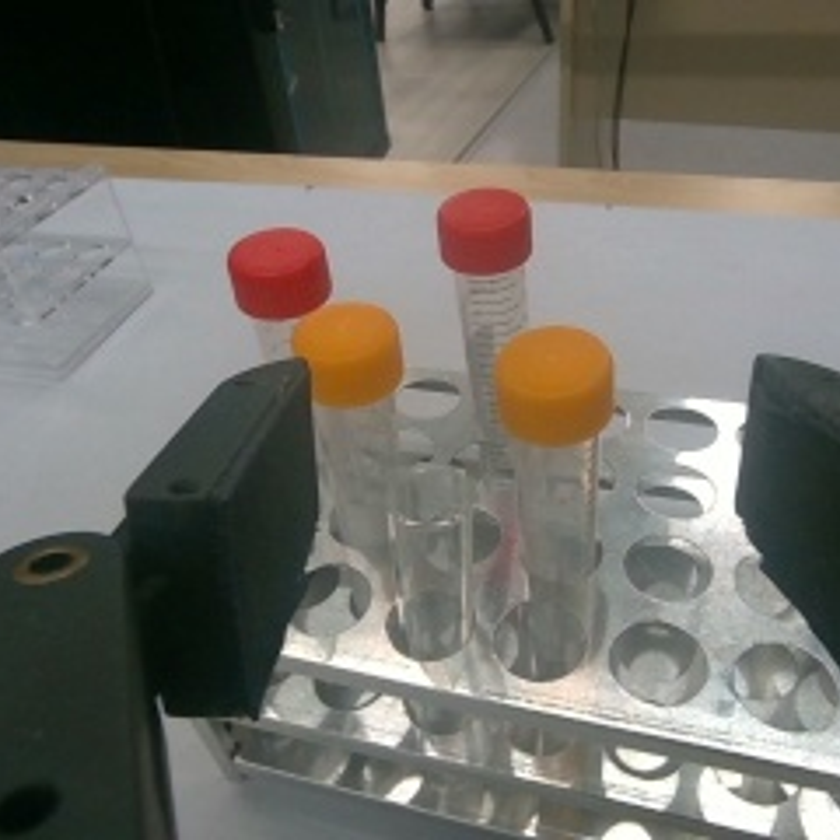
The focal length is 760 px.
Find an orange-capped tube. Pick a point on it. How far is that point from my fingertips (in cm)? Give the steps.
Where the fingertips would meet: pixel (535, 464), depth ~ 11.2 cm
Orange-capped tube: pixel (554, 365), depth ~ 13.0 cm
Forward = object depth - fingertip depth = 13.0 - 11.2 = 1.8 cm
Right of the fingertips ~ 0.5 cm
Down from the fingertips ~ -1.6 cm
Distance = sqrt(forward**2 + right**2 + down**2) = sqrt(1.8**2 + 0.5**2 + (-1.6)**2) = 2.5 cm
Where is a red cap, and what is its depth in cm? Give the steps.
Location: (278, 257)
Opposite edges: (231, 283), (327, 264)
Size in pixels = sqrt((327 - 231)**2 + (283 - 264)**2) = 98 px
Actual size ~ 2.0 cm
Distance = focal length * actual size / size in pixels = 760 * 2.0 / 98 = 15.5 cm
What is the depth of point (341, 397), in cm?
14.4
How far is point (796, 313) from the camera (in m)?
0.365
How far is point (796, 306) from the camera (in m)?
0.370
